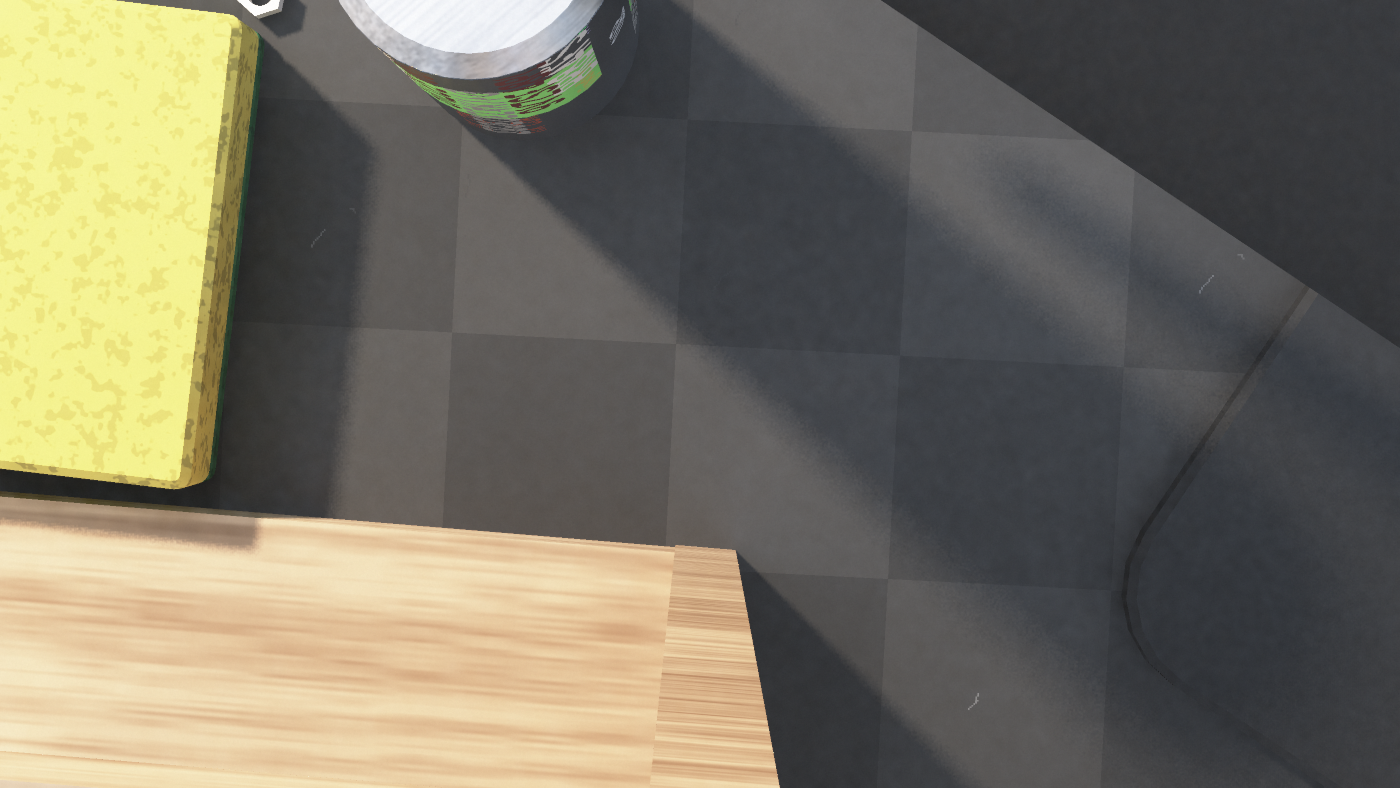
1. So how far away from us is the spot at x=932, y=191 in this picture?
A. 118.4 cm
B. 54.1 cm
C. 259.4 cm
B. 54.1 cm
2. Work out how far the spot at x=1349, y=759 is from the spot at x=1382, y=311.
A. 9.2 cm
B. 14.0 cm
B. 14.0 cm
3. The spot at x=1382, y=311 is how far from the camera?
A. 71.5 cm
B. 43.7 cm
B. 43.7 cm
4. i need the depth for the spot at x=1251, y=548
A. 28.2 cm
B. 53.3 cm
B. 53.3 cm
5. From where this photo was taken, how far away is the spot at x=1183, y=462?
A. 11.0 cm
B. 54.2 cm
C. 31.9 cm
D. 18.8 cm
B. 54.2 cm
